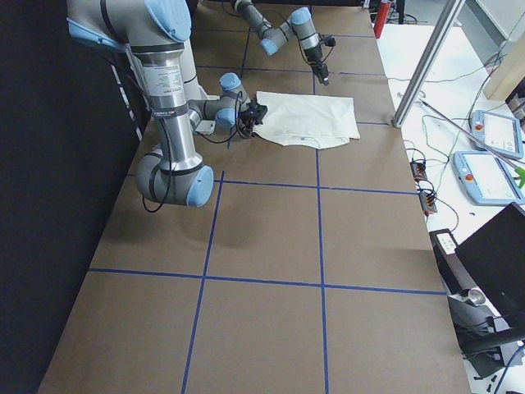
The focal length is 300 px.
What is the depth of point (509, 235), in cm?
80.6
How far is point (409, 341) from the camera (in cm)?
91.0
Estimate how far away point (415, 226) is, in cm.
113.1
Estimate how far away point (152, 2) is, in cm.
58.0
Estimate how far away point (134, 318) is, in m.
0.945
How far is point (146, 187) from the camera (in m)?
0.827
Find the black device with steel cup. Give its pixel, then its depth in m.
(481, 332), 0.979 m
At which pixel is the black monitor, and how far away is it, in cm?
(493, 257), 87.4 cm
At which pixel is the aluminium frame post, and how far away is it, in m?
(425, 67), 1.174 m
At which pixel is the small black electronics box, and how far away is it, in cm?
(417, 168), 138.0 cm
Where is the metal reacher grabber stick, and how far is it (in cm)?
(522, 163), 144.7 cm
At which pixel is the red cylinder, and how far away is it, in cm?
(384, 12), 196.0 cm
